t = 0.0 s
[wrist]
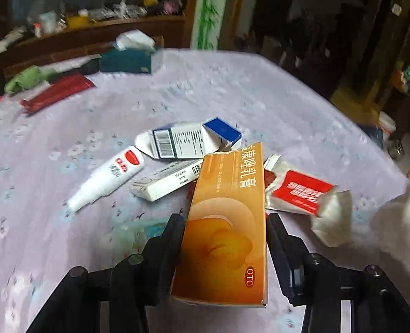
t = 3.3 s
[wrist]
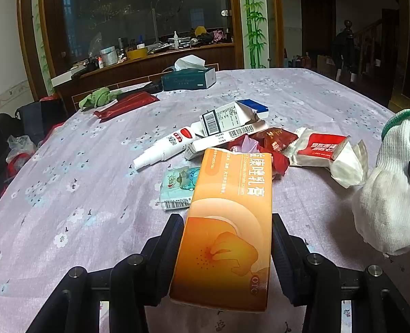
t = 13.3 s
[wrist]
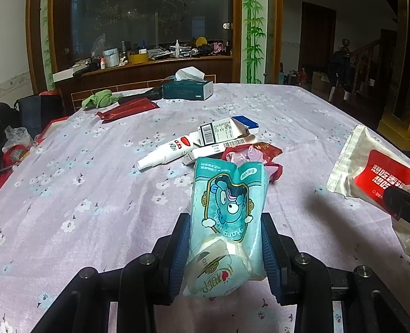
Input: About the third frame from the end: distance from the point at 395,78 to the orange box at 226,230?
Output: Roughly 2421 millimetres.
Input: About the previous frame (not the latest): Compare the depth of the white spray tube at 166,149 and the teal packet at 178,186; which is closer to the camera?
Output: The teal packet.
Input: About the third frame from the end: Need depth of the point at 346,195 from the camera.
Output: Roughly 175 millimetres.
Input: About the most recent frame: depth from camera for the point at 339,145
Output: Roughly 353 millimetres.
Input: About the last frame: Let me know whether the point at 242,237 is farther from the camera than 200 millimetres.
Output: Nope.
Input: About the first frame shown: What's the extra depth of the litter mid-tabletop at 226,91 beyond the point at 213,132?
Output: Roughly 224 millimetres.
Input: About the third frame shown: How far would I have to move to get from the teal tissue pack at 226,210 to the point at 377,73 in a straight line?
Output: Roughly 3712 millimetres.
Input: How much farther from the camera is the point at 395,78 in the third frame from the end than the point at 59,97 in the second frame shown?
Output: 213 millimetres.
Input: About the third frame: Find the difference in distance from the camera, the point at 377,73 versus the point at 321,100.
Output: Roughly 1595 millimetres.
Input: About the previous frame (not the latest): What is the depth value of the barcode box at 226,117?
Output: Roughly 274 millimetres.
